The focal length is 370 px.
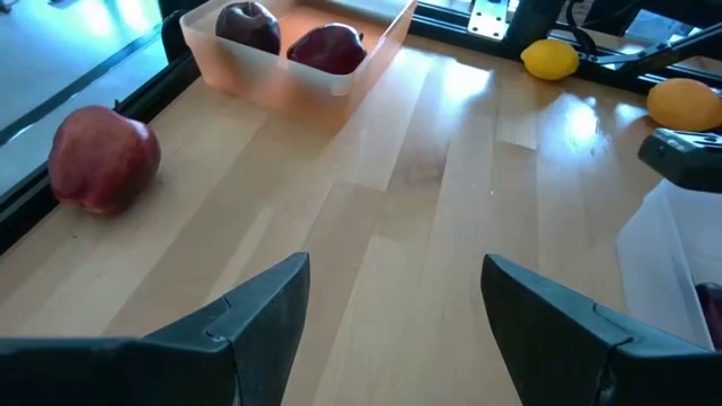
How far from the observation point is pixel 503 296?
0.09 metres

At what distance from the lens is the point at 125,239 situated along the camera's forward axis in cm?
27.3

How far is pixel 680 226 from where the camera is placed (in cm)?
31.5

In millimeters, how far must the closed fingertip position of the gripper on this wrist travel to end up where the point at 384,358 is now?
156

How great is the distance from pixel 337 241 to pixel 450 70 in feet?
1.01

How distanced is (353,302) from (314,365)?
51mm

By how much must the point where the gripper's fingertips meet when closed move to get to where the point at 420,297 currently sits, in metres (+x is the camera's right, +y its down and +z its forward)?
(0.031, 0.048, 0.163)

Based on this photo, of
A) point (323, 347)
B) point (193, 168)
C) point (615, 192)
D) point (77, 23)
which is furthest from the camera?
point (77, 23)

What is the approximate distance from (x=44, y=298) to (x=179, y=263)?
0.275 ft

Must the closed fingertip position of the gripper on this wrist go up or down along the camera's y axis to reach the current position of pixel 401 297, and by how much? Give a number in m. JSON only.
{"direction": "down", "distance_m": 0.048}

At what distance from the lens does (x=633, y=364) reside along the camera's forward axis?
0.173 feet

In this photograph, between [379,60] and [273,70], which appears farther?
[379,60]

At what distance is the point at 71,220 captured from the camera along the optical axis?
277 mm

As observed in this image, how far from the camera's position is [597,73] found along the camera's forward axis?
1.615 feet

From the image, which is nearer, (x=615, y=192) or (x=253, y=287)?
(x=253, y=287)

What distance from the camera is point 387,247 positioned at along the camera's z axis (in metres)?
0.30

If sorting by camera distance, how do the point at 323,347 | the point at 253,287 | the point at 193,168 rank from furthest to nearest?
the point at 193,168
the point at 323,347
the point at 253,287

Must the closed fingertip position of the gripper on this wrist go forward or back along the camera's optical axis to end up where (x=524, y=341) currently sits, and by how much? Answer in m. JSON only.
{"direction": "back", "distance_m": 0.028}

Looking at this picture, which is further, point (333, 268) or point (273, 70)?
point (273, 70)

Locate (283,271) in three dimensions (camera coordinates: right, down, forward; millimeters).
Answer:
(-20, 16, 90)

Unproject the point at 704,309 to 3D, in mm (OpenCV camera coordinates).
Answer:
(265, 80, 282)

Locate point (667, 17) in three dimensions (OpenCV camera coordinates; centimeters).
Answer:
(55.8, -34.9, 66.7)

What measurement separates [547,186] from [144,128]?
36.3 centimetres

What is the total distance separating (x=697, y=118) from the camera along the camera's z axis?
1.376ft

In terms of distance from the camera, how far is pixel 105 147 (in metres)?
0.26

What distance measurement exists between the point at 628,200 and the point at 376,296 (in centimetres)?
28.3

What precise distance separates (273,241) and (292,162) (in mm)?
88
